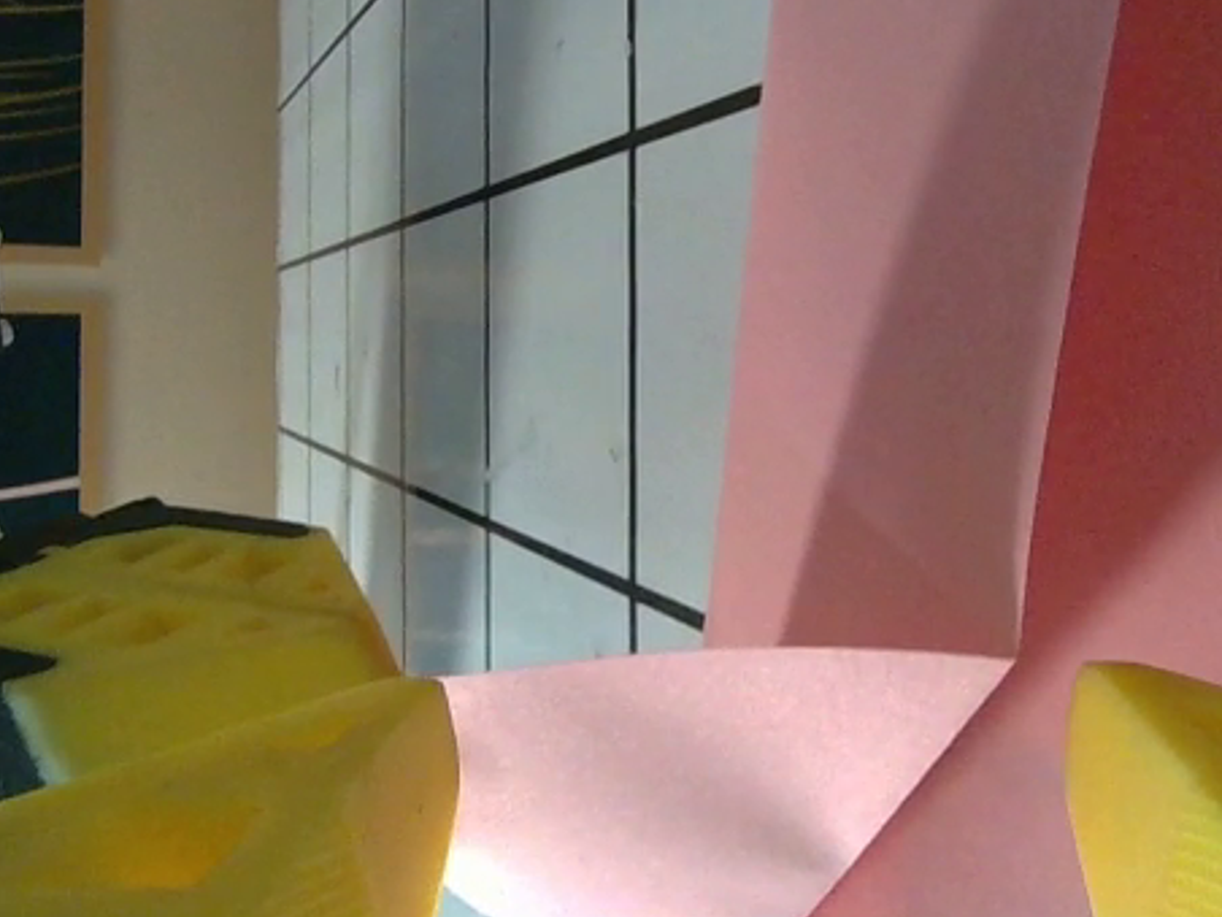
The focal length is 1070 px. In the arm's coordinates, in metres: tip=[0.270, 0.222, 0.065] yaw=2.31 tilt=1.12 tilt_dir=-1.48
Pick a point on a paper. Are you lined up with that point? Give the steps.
Paper: pixel (1028, 453)
Going straight down, the gripper lands at: (1163, 660)
Offset right in the image ~ -0.015 m
Offset up in the image ~ 0.024 m
Image right, in the arm's axes = (cos(yaw), sin(yaw)) = (cos(2.31), sin(2.31)) = (-0.674, 0.739)
Image up, in the arm's axes = (-sin(yaw), cos(yaw)) = (-0.739, -0.674)
Move = offset right * image right + offset up * image up = -0.015 * (-0.674, 0.739) + 0.024 * (-0.739, -0.674) = (-0.008, -0.027) m
Goal = tip + move = (0.270, 0.222) + (-0.008, -0.027) = (0.262, 0.195) m
Distance to move = sqrt((-0.008)**2 + (-0.027)**2) = 0.028 m
Lined up (within 0.02 m)? 0.028 >= 0.02, so no
